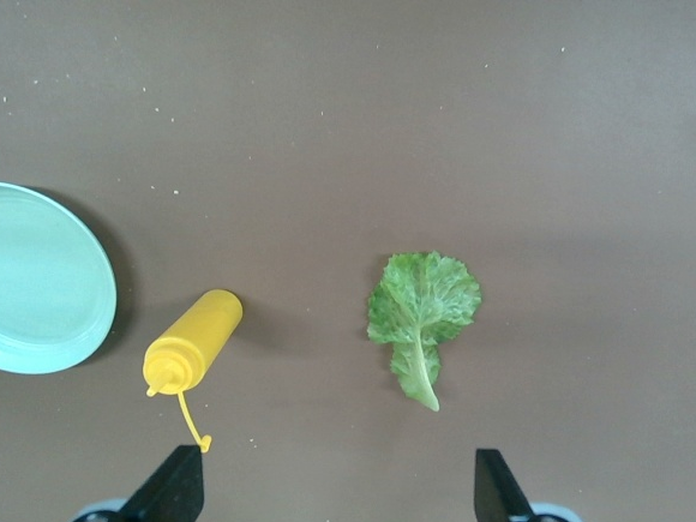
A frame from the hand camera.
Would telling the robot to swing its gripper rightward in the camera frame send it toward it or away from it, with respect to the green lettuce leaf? toward it
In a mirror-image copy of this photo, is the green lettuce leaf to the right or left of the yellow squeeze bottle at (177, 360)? left
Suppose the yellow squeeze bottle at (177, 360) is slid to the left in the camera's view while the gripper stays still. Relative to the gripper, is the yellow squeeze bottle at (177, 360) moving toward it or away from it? away from it
